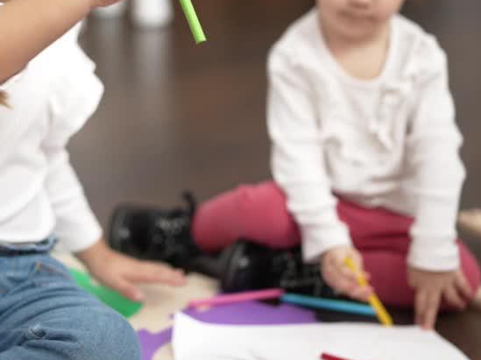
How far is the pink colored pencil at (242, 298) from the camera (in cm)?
112.7
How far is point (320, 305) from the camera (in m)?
1.11
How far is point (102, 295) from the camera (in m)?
1.14
